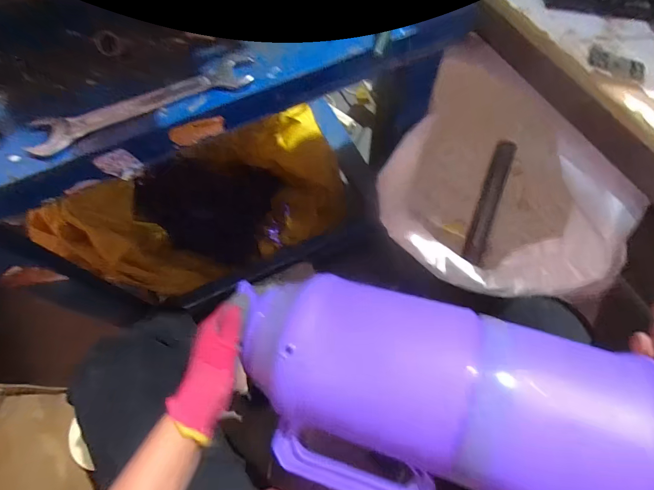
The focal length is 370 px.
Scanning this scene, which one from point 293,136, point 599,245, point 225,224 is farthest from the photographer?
point 225,224

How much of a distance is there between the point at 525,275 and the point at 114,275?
0.667m

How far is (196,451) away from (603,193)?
574 mm

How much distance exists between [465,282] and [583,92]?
0.882 feet

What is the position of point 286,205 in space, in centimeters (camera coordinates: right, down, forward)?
(-10.0, -9.8, 90.5)

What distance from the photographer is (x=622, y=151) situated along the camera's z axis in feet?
1.215

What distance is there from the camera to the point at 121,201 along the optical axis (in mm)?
690

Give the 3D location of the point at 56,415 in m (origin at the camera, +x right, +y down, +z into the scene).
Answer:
(-0.438, 0.277, 0.597)

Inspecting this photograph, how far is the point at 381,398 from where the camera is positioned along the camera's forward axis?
316mm

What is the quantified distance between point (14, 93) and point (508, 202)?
2.253 ft

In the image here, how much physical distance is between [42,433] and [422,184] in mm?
713

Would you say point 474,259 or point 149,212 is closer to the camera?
point 474,259

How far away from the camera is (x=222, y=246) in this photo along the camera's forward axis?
0.970 metres

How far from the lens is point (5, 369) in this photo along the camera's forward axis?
0.777m

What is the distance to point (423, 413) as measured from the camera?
0.304 metres

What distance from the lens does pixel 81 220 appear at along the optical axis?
0.618m

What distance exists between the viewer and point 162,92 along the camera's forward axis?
362mm

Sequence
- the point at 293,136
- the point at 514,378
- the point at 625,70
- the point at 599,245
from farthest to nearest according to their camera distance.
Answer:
1. the point at 293,136
2. the point at 599,245
3. the point at 625,70
4. the point at 514,378

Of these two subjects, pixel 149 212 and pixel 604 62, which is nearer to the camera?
pixel 604 62

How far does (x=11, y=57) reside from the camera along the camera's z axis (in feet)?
1.243

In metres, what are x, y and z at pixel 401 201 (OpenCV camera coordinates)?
(0.119, -0.070, 0.588)

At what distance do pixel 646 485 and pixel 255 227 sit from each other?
0.880 metres

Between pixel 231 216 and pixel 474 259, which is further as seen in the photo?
pixel 231 216
